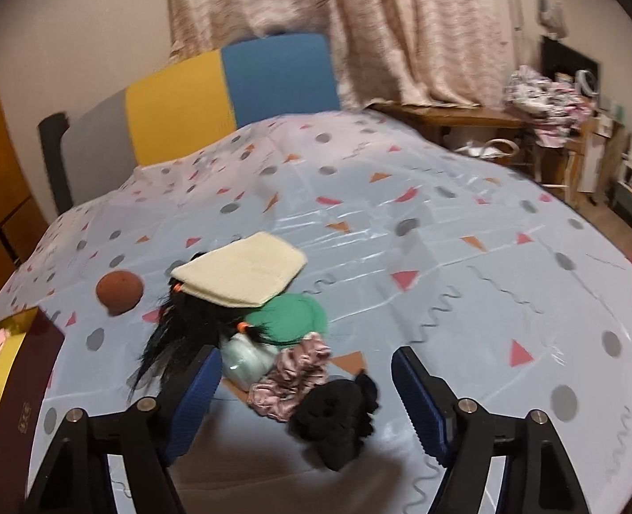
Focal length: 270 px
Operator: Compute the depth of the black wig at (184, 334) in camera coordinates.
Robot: ~186 millimetres
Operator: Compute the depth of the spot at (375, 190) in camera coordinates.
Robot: ~378 millimetres
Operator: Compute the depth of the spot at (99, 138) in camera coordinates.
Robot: ~722 millimetres
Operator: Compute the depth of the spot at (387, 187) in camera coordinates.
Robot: ~376 millimetres
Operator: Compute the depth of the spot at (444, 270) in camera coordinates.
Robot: ~240 millimetres
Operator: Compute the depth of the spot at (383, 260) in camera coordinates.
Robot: ~269 millimetres
